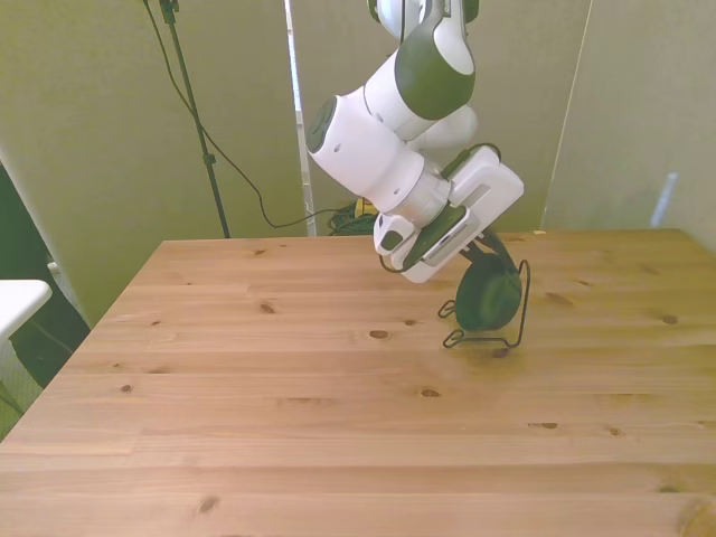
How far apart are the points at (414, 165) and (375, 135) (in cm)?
6.0
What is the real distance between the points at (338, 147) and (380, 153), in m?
0.049
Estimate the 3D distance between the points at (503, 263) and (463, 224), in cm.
9.6
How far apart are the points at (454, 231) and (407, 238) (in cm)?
6.5
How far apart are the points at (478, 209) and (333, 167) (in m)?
0.193
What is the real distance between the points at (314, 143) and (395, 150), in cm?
9.3
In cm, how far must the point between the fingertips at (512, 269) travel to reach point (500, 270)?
2.5
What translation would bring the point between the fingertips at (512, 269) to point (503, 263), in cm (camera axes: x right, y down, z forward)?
-1.9, -0.8, -1.9
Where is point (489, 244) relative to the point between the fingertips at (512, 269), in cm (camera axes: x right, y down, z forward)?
-4.6, -3.4, -3.9
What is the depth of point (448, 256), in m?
0.606
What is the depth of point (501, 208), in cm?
56.2
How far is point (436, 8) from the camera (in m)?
0.513
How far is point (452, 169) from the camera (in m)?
0.543
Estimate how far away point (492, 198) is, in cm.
55.3
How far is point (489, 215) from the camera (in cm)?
56.7
